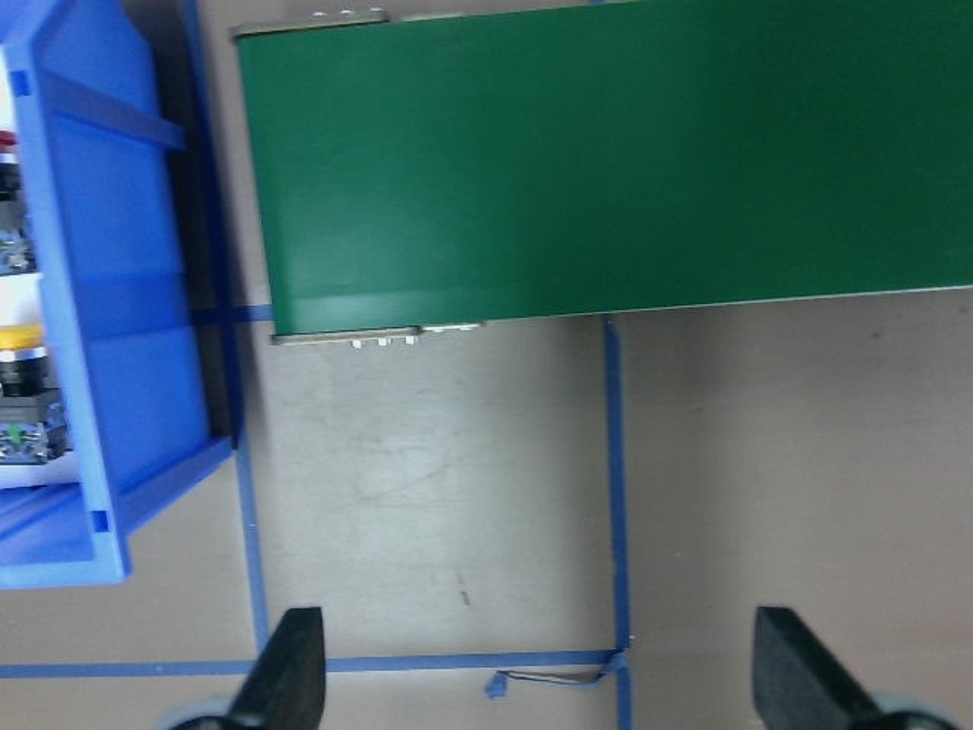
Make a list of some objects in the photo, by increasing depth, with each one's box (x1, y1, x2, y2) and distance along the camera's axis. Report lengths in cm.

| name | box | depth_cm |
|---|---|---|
| blue plastic bin | [0, 0, 230, 589] | 34.2 |
| green board | [239, 0, 973, 335] | 35.5 |

